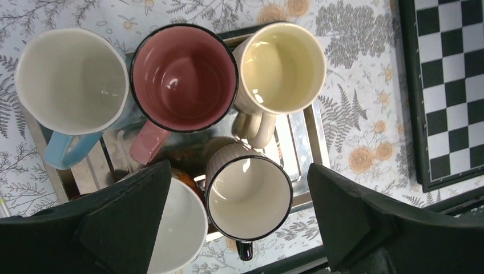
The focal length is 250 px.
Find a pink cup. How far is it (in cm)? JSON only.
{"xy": [184, 71], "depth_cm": 30.4}
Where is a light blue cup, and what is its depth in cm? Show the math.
Position in the image: (71, 73)
Edge pixels: (51, 30), (97, 141)
Apparent span = √((97 - 51)² + (141 - 30)²) = 120 px
Real span ≈ 10.7 cm
Distance = focal length · real span / apparent span = 250 · 10.7 / 120 = 22.3 cm
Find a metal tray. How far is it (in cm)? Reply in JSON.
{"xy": [296, 148], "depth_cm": 34.8}
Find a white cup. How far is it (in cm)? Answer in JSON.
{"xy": [279, 56], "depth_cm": 31.7}
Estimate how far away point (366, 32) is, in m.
0.34
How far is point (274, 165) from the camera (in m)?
0.25
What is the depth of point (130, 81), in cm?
19.2
